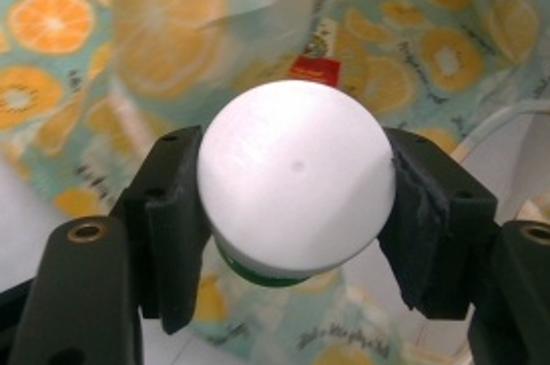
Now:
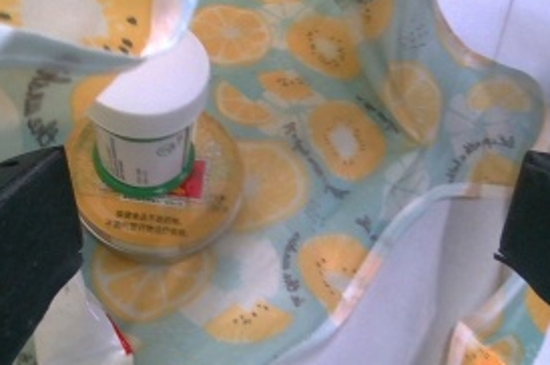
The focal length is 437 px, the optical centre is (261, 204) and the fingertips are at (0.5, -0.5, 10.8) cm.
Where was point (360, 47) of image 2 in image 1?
out of view
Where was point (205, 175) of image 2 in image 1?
[340, 71]
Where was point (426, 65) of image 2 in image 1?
out of view
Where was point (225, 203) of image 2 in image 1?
[355, 92]
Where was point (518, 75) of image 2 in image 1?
out of view
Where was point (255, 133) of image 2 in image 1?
[375, 48]
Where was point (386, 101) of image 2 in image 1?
[488, 26]
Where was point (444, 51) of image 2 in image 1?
out of view
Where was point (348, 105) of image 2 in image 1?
[453, 31]
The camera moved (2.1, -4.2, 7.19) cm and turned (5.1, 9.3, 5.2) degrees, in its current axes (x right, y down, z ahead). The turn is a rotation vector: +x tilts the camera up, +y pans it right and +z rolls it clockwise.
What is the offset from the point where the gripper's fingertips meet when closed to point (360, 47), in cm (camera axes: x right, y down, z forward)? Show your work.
Same point in image 1: out of view, so can't triangulate
Depth ≈ 22.1 cm
Right of the camera = (x − centre x) × depth / focal length = (360 − 261) × 22.1 / 437 = 5.0 cm
Down from the camera = (y − centre y) × depth / focal length = (47 − 204) × 22.1 / 437 = -7.9 cm
From the fingertips = (right, down, depth) − fingertips = (5.0, -7.9, 22.1) − (0.5, -0.5, 10.8) = (4.5, -7.4, 11.3) cm
Between the fingers? no
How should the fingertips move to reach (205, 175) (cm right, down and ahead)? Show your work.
Same point in image 1: (340, 71)
Lens distortion: small
With the camera's turn undone = (340, 71) rotated by (-5.1, -9.3, -5.2) degrees = (257, 111)
Parallax in y = 111 − 175 = -64 px
Pixels from centre = 111 − 204 = -93 px
Depth = (focal length × move down − pixels from centre × move ahead) / parallax = (437 × (-4.2) − (-93) × 7.19) / (-64) = (-1835.4 − (-668.67)) / (-64) = -1166.73 / (-64) = 18.2 cm
Right of the camera = (x − centre x) × depth / focal length = (205 − 261) × 18.2 / 437 = -2.3 cm
Down from the camera = (y − centre y) × depth / focal length = (175 − 204) × 18.2 / 437 = -1.2 cm
From the fingertips = (right, down, depth) − fingertips = (-2.3, -1.2, 18.2) − (0.5, -0.5, 10.8) = (-2.8, -0.7, 7.4) cm
Between the fingers? no
